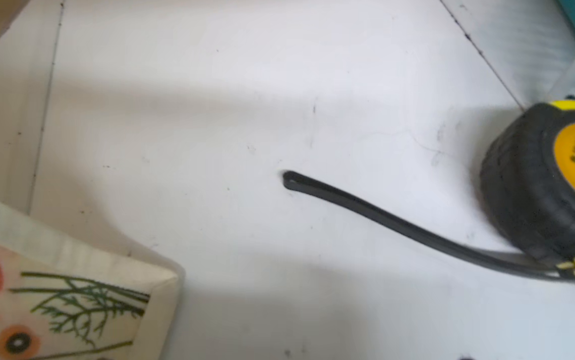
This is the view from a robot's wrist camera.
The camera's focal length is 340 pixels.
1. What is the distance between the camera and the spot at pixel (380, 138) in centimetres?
18.4 centimeters
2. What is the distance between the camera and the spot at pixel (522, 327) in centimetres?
13.6 centimeters
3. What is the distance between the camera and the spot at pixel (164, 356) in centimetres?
13.3 centimeters
